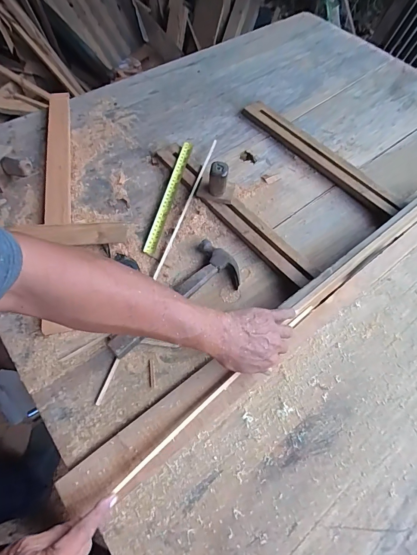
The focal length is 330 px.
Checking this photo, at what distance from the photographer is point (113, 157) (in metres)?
0.767

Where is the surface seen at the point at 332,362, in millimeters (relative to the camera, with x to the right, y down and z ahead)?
(204, 140, 544)

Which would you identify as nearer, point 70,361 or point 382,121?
point 70,361

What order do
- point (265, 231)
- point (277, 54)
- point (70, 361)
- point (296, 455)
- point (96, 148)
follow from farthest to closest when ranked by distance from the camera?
1. point (277, 54)
2. point (96, 148)
3. point (265, 231)
4. point (70, 361)
5. point (296, 455)

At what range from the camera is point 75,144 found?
0.789 m

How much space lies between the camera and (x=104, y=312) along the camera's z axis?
1.033 feet

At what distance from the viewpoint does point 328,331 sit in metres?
0.569

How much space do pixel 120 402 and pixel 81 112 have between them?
73.6cm

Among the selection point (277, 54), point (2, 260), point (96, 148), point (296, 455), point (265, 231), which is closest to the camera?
point (2, 260)

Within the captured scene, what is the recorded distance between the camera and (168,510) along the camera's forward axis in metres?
0.434

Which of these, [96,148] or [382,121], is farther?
[382,121]

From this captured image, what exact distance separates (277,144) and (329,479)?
68.9 centimetres

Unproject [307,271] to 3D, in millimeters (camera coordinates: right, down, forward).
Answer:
(179, -10, 596)

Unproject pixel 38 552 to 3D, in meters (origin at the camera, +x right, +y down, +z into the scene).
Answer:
(-0.173, 0.280, 0.337)

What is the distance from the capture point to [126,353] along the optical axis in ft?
1.725

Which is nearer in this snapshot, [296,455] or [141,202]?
[296,455]

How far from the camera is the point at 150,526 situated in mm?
425

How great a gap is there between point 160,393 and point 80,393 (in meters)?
0.121

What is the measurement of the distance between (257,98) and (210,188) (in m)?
0.406

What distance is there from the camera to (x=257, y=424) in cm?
49.0

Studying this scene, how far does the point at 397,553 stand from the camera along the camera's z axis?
0.424 metres

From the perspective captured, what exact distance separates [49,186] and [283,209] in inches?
19.74

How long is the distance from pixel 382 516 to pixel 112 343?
44.3 centimetres
